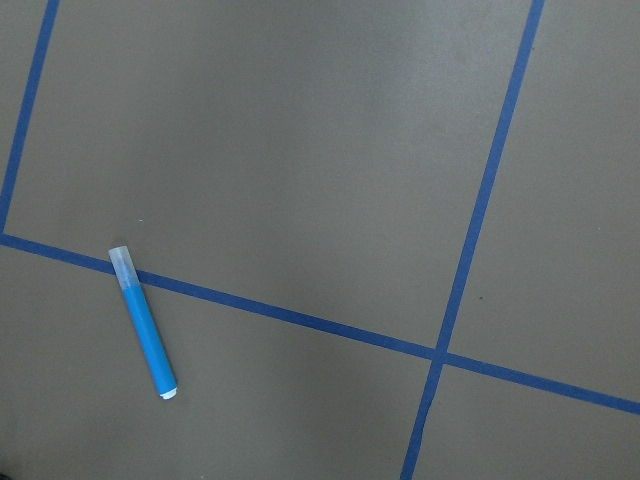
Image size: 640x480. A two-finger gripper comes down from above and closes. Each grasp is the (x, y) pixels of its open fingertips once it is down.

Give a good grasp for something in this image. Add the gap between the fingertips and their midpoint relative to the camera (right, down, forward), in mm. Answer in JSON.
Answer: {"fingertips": [[125, 328], [166, 313]], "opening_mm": 37, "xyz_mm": [-148, 70, 393]}

